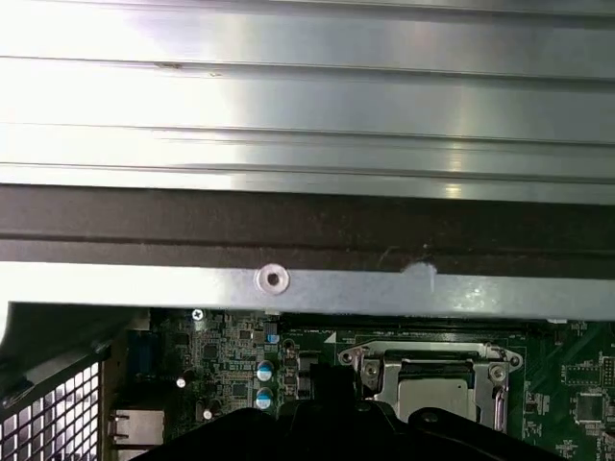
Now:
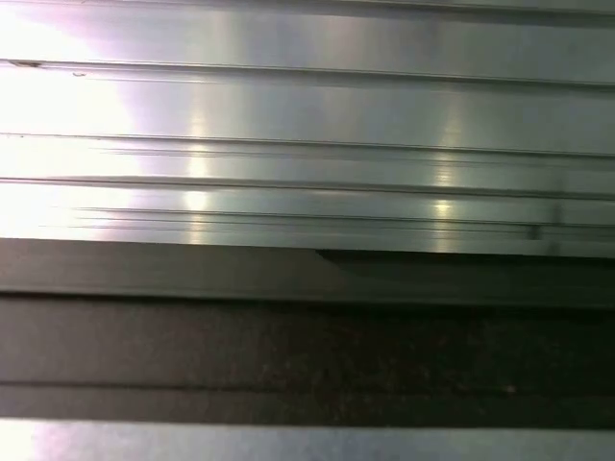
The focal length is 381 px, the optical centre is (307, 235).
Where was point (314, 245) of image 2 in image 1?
hidden
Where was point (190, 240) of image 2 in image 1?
hidden
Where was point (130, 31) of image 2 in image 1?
[261, 35]
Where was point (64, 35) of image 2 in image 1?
[203, 39]
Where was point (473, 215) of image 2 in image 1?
[561, 199]
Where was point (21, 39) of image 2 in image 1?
[166, 44]
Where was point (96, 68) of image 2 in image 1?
[230, 69]
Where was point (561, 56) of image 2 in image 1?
out of view
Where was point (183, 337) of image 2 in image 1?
hidden
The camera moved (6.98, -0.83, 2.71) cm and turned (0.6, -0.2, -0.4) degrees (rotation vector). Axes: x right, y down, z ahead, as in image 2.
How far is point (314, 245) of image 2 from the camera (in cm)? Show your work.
Same point in image 1: hidden, so can't triangulate
Depth ≈ 21.9 cm
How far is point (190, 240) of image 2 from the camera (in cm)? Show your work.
Same point in image 1: hidden, so can't triangulate
Depth ≈ 22.1 cm
